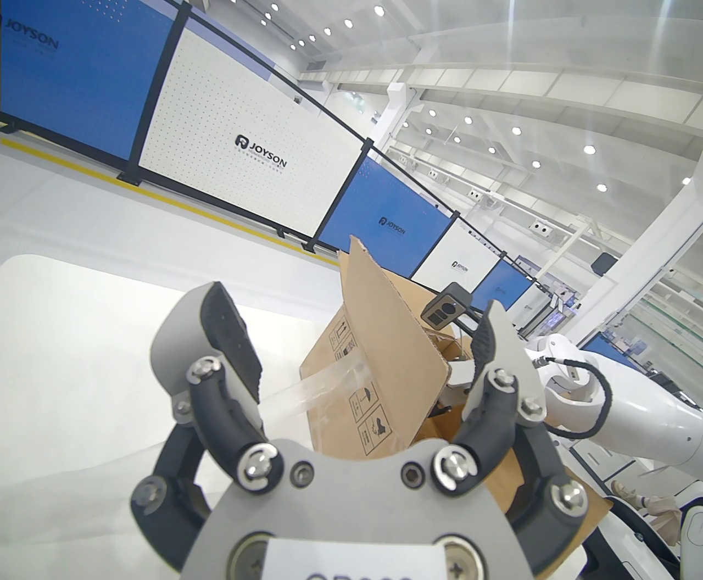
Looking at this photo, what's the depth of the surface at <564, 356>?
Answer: 33 centimeters
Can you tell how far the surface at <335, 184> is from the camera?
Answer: 236 centimeters
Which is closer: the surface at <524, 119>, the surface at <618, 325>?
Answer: The surface at <618, 325>
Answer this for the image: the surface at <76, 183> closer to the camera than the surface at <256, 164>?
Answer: Yes
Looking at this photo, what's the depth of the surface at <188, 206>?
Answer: 195 centimeters
